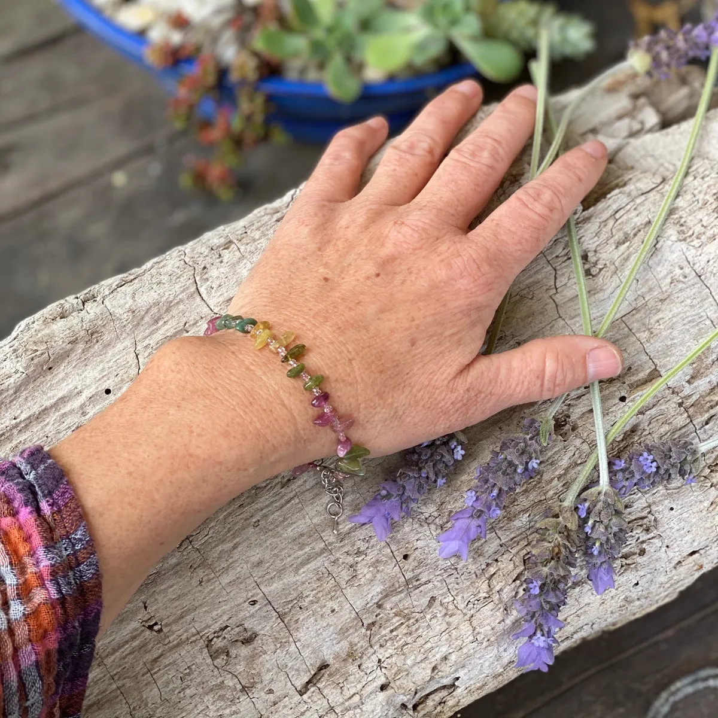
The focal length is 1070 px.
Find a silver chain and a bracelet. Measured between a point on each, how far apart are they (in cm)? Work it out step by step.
Silver chain: pixel (334, 495), depth ≈ 34.9 cm
Bracelet: pixel (319, 401), depth ≈ 32.4 cm
Gap in the image plane ≈ 3.2 cm
Depth gap = 34.9 - 32.4 = 2.5 cm
Straight-line distance = sqrt(gap in the image plane^2 + depth gap^2) = sqrt(3.2^2 + 2.5^2) = 4.1 cm
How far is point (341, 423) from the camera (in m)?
0.328
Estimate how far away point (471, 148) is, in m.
0.364
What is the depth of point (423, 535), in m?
0.349
